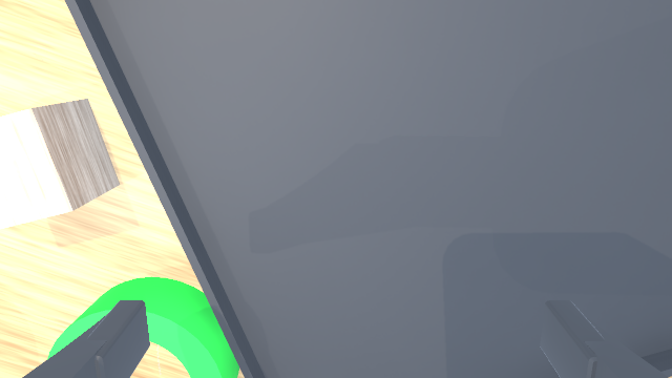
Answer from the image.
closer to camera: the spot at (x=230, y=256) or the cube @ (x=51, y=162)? The cube @ (x=51, y=162).
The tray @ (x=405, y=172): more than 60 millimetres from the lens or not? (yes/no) Yes.
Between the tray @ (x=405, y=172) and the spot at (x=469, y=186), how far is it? 17 millimetres.
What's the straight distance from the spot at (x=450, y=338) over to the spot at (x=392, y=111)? 66 millimetres.
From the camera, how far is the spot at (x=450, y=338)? 145 millimetres.
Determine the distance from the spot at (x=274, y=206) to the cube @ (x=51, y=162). 53 millimetres.
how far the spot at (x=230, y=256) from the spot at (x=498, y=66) 86 millimetres.
